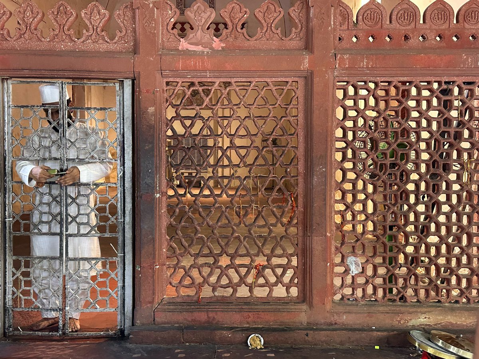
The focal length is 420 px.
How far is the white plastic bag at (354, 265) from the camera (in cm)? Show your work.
Edges: (350, 255), (357, 273)
Physical span ≈ 17.7 cm
Apparent span = √((357 − 350)² + (273 − 255)²) = 19 px
Distance from the camera = focal length × physical span ÷ apparent span = 420 × 17.7 ÷ 19 = 391.3 cm
